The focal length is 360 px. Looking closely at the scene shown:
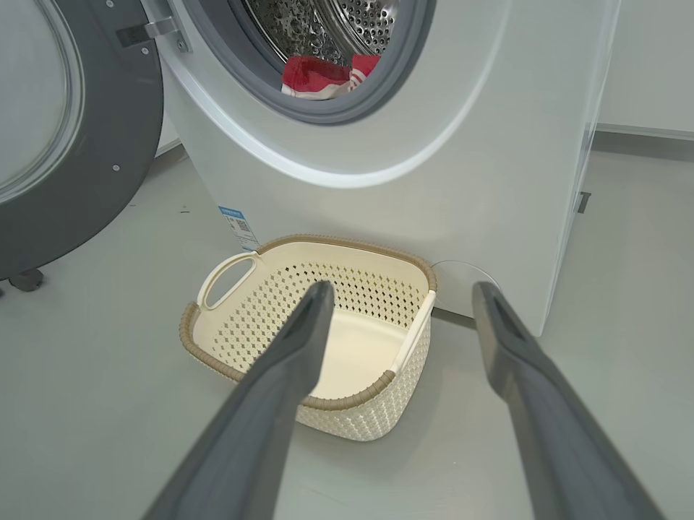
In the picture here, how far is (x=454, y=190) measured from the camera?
37.8cm

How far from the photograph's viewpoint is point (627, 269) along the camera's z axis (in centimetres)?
51.0

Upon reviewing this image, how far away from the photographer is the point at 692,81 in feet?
1.96

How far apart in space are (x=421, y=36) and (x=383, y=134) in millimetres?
103

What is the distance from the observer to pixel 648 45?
0.61 meters

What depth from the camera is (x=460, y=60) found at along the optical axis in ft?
1.04

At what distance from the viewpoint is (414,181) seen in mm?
400

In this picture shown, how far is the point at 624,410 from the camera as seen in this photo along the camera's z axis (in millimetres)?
349

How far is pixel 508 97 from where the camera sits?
0.30 meters

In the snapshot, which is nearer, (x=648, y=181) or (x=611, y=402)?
(x=611, y=402)

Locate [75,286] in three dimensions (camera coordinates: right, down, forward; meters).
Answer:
(-0.582, 0.059, 0.818)

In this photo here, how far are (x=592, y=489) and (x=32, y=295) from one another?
3.452ft

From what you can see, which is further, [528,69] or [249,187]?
[249,187]

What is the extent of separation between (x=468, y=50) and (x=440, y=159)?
3.86 inches

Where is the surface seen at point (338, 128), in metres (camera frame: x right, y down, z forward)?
(-0.009, -0.155, 0.436)

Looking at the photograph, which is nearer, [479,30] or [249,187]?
[479,30]

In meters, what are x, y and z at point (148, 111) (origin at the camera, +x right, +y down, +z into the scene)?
(-0.240, -0.180, 0.471)

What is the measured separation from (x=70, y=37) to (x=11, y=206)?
0.19 meters

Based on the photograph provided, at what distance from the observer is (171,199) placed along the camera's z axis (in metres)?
1.09

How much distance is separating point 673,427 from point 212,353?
52.8cm

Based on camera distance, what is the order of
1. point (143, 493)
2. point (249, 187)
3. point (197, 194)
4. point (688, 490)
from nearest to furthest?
point (688, 490) → point (143, 493) → point (249, 187) → point (197, 194)

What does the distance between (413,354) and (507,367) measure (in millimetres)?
286

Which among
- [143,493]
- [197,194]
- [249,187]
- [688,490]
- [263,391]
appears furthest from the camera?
[197,194]
